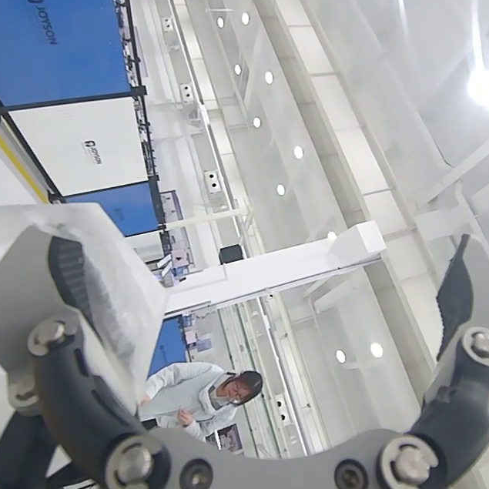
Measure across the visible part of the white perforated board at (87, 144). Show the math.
Physical size ≈ 88.1 cm
Opposite edges: (35, 154), (139, 135)
Size in the image = √((139 − 35)² + (154 − 135)²) = 106 px
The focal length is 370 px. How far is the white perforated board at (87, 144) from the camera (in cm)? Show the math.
Depth = focal length × physical size / size in the image = 370 × 88.1 / 106 = 307.5 cm
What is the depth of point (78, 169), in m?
3.371
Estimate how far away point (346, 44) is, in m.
6.067
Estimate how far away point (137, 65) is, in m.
2.640
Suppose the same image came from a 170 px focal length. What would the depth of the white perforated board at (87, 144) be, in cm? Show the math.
Depth = focal length × physical size / size in the image = 170 × 88.1 / 106 = 141.3 cm
